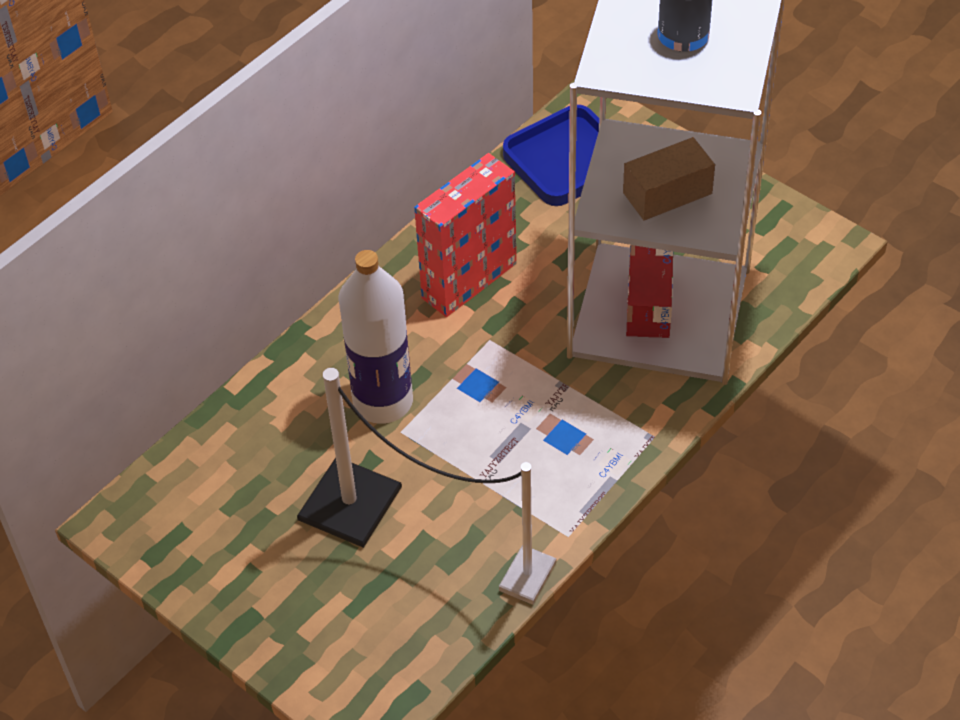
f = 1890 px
**Check whether the distance from the camera to the box near (x=466, y=234) is below 20 feet. (Y/N)**
Y

**Depth check: which is nearer the camera, the spot at pixel (x=886, y=331) or the bottle near (x=376, y=341)?**
bottle near (x=376, y=341)

**what is distance of the spot at pixel (x=483, y=549) to the camera
Give it in feet.**
8.5

**how far the box near (x=466, y=234) from the spot at pixel (x=483, y=549)
Give it in feet.**
1.5

**In this picture, how far from the camera is the spot at pixel (x=554, y=230)? Give it in feet.**
9.6

